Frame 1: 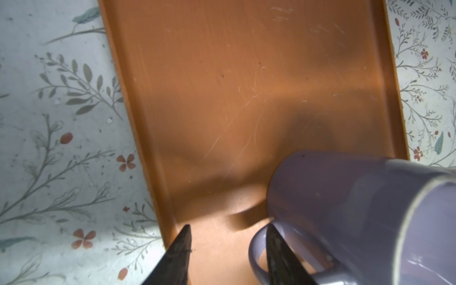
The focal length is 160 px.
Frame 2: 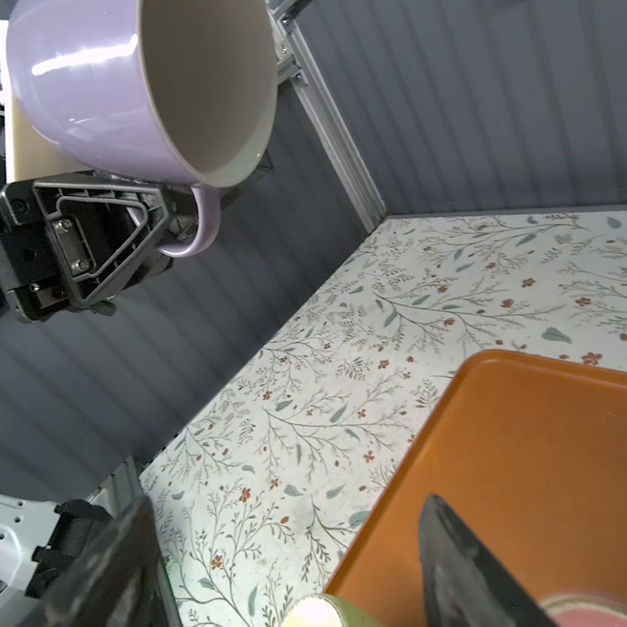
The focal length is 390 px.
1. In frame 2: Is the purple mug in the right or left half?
Left
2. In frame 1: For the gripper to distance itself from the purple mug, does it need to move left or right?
Left
